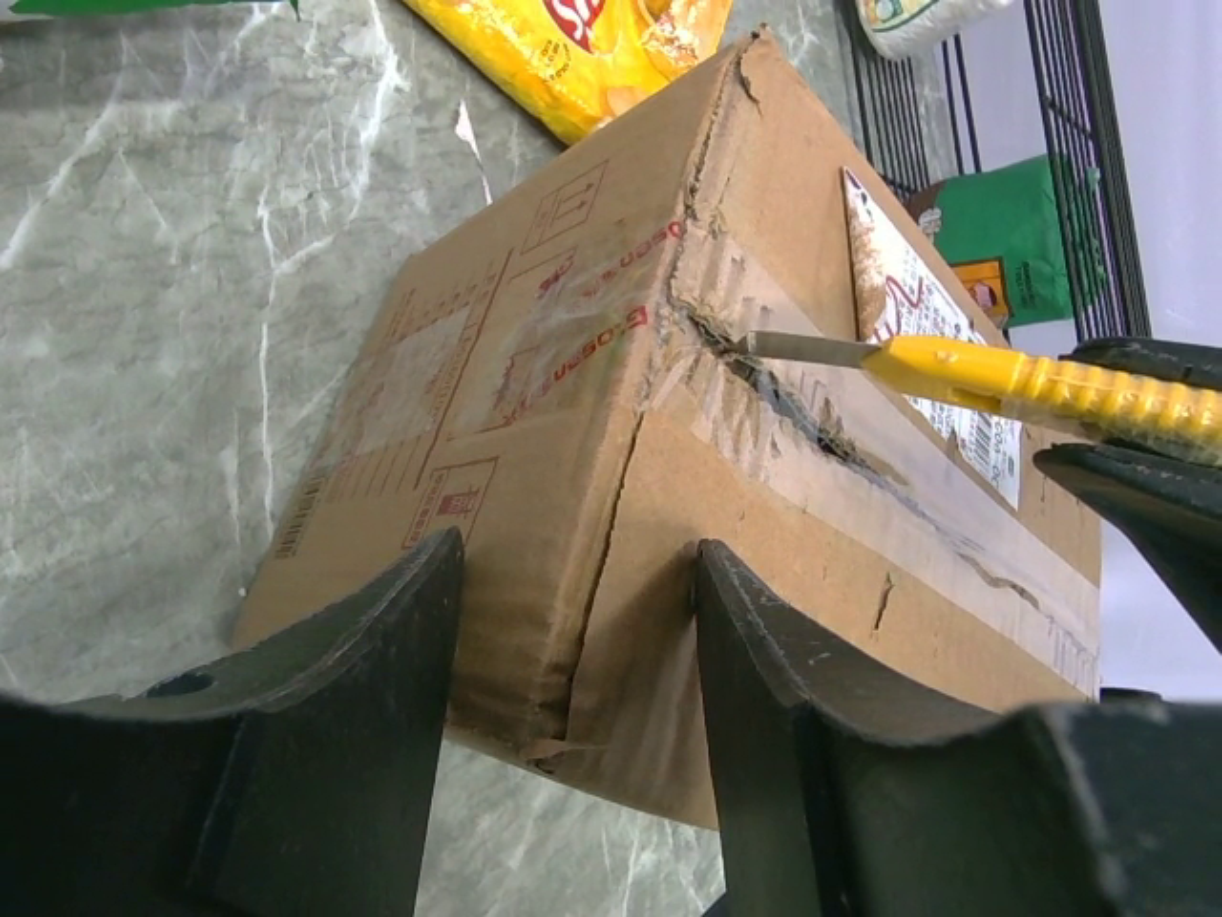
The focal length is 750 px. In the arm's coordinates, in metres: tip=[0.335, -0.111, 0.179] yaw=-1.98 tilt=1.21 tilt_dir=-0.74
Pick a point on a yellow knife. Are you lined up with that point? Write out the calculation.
Yellow knife: pixel (1173, 419)
Going straight down, the gripper lands at: (578, 552)
Gap right in the picture ≈ 0.050 m
Gap up in the picture ≈ 0.018 m
Picture right, in the arm's axes = (cos(yaw), sin(yaw)) = (cos(-1.98), sin(-1.98)) = (-0.398, -0.917)
Picture up, in the arm's axes = (-sin(yaw), cos(yaw)) = (0.917, -0.398)
Move = gap right · picture right + gap up · picture up = 0.050 · (-0.398, -0.917) + 0.018 · (0.917, -0.398) = (-0.003, -0.053) m
New position = tip + move = (0.335, -0.111) + (-0.003, -0.053) = (0.332, -0.164) m
Distance to move = √((-0.003)² + (-0.053)²) = 0.053 m
Lined up (within 0.02 m)? 0.053 ≥ 0.02, so no
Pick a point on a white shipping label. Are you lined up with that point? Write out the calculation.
White shipping label: pixel (888, 266)
Going straight down, the gripper lands at: (578, 552)
Gap right in the picture ≈ 0.088 m
Gap up in the picture ≈ 0.083 m
Picture right, in the arm's axes = (cos(yaw), sin(yaw)) = (cos(-1.98), sin(-1.98)) = (-0.398, -0.917)
Picture up, in the arm's axes = (-sin(yaw), cos(yaw)) = (0.917, -0.398)
Move = gap right · picture right + gap up · picture up = 0.088 · (-0.398, -0.917) + 0.083 · (0.917, -0.398) = (0.041, -0.114) m
New position = tip + move = (0.335, -0.111) + (0.041, -0.114) = (0.376, -0.225) m
Distance to move = √(0.041² + (-0.114)²) = 0.121 m
Lined up (within 0.02 m)? 0.121 ≥ 0.02, so no
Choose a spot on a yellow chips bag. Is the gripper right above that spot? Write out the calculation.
Yellow chips bag: pixel (575, 62)
Going straight down, the gripper lands at: (578, 552)
Gap right in the picture ≈ 0.095 m
Gap up in the picture ≈ 0.251 m
Picture right, in the arm's axes = (cos(yaw), sin(yaw)) = (cos(-1.98), sin(-1.98)) = (-0.398, -0.917)
Picture up, in the arm's axes = (-sin(yaw), cos(yaw)) = (0.917, -0.398)
Move = gap right · picture right + gap up · picture up = 0.095 · (-0.398, -0.917) + 0.251 · (0.917, -0.398) = (0.192, -0.187) m
New position = tip + move = (0.335, -0.111) + (0.192, -0.187) = (0.527, -0.298) m
Distance to move = √(0.192² + (-0.187)²) = 0.268 m
Lined up (within 0.02 m)? 0.268 ≥ 0.02, so no
